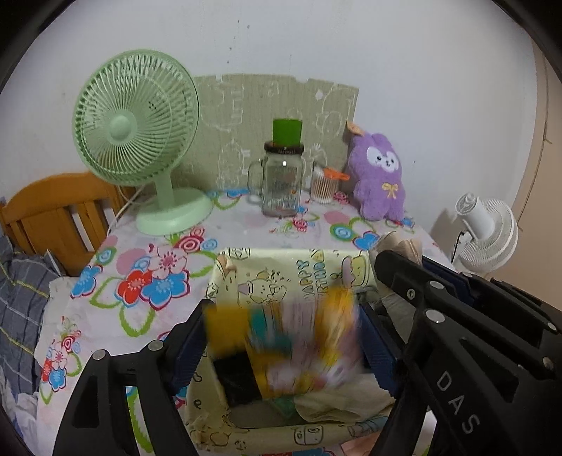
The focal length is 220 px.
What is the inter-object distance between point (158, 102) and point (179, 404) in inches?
13.65

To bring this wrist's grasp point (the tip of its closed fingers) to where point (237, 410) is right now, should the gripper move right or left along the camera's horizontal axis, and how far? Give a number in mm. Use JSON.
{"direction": "left", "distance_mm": 38}

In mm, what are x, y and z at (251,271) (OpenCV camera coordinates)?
(-30, 25, 200)

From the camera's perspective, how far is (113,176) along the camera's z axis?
0.804 ft

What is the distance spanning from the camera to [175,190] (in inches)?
17.69

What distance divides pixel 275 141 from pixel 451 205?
0.736 m

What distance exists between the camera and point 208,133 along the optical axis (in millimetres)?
429

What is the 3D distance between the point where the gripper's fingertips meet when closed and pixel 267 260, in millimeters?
67

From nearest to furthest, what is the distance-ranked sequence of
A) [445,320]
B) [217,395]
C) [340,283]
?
[445,320]
[217,395]
[340,283]

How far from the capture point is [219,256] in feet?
0.587

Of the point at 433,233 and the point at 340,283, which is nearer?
the point at 340,283

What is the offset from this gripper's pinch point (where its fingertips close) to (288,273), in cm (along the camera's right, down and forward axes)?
(0.5, -0.8, 7.2)

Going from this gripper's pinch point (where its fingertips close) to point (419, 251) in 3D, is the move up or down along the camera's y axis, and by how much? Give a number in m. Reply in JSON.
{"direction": "up", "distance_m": 0.031}

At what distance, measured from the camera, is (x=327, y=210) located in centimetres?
46.3

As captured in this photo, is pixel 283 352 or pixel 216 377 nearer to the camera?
pixel 283 352

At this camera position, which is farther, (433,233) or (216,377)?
(433,233)

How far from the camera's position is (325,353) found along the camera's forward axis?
9.0cm

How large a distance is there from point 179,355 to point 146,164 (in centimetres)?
29.0

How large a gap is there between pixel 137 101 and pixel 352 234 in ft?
1.371

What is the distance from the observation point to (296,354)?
0.088 meters

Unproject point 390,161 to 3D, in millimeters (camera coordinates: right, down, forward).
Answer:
(247, -194, 427)

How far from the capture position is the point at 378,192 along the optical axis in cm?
42.0

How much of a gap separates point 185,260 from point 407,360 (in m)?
0.322

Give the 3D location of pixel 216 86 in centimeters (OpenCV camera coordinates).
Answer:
(-14.5, -34.7, 36.1)

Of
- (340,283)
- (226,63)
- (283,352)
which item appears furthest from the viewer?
(226,63)

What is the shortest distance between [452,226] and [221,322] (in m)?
0.985

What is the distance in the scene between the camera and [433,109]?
42.1 centimetres
